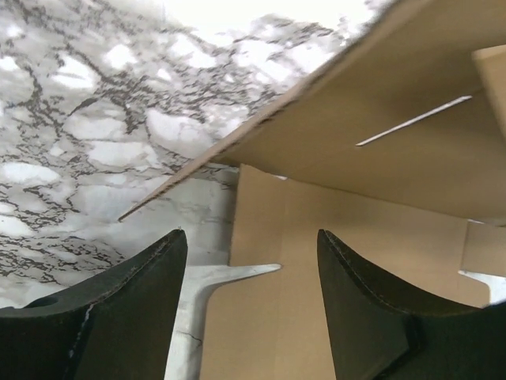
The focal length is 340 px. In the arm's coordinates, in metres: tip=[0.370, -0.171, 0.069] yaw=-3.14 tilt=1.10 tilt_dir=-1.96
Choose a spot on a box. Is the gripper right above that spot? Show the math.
Box: pixel (428, 142)
Going straight down, the gripper lands at: (194, 235)
Gap right in the image ~ 0.088 m
Gap up in the image ~ 0.048 m
Image right, in the arm's axes = (cos(yaw), sin(yaw)) = (cos(-3.14), sin(-3.14)) = (-1.000, -0.002)
Image up, in the arm's axes = (-sin(yaw), cos(yaw)) = (0.002, -1.000)
Move = gap right * image right + gap up * image up = 0.088 * (-1.000, -0.002) + 0.048 * (0.002, -1.000) = (-0.088, -0.048) m
Target = tip + move = (0.370, -0.171) + (-0.088, -0.048) = (0.282, -0.219) m
Length of the move = sqrt((-0.088)**2 + (-0.048)**2) = 0.100 m
Lined up (within 0.02 m)? 0.100 >= 0.02, so no
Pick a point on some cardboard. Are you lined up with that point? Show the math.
Cardboard: pixel (265, 336)
Going straight down, the gripper lands at: (194, 235)
Gap right in the image ~ 0.051 m
Gap up in the image ~ -0.065 m
Image right, in the arm's axes = (cos(yaw), sin(yaw)) = (cos(-3.14), sin(-3.14)) = (-1.000, -0.002)
Image up, in the arm's axes = (-sin(yaw), cos(yaw)) = (0.002, -1.000)
Move = gap right * image right + gap up * image up = 0.051 * (-1.000, -0.002) + (-0.065) * (0.002, -1.000) = (-0.051, 0.065) m
Target = tip + move = (0.370, -0.171) + (-0.051, 0.065) = (0.319, -0.106) m
Length of the move = sqrt((-0.051)**2 + 0.065**2) = 0.083 m
Lined up (within 0.02 m)? 0.083 >= 0.02, so no
